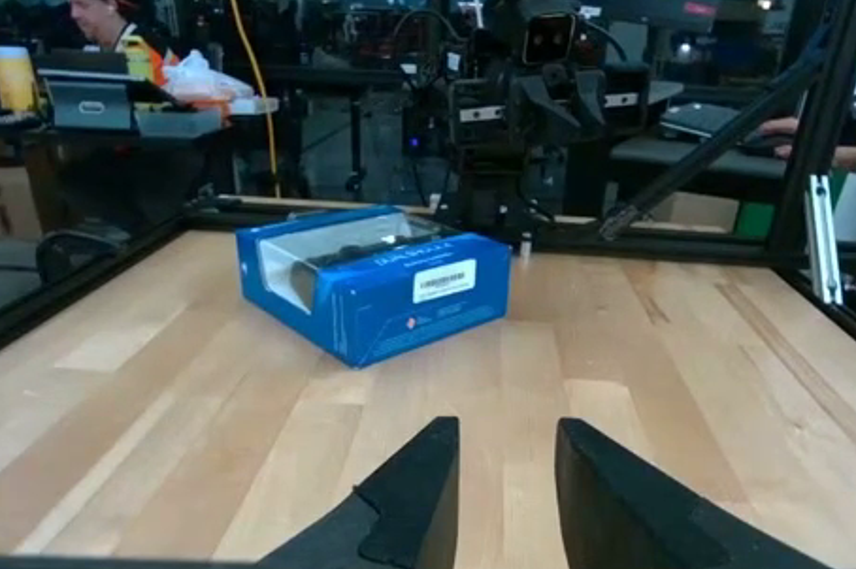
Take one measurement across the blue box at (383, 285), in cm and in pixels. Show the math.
Physical size ≈ 23.9 cm
Endpoints: (249, 299), (509, 272)
Apparent size = sqrt((509 - 249)^2 + (299 - 272)^2) = 261 px
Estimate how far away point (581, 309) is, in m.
0.600
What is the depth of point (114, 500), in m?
0.328
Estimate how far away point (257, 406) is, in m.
0.419
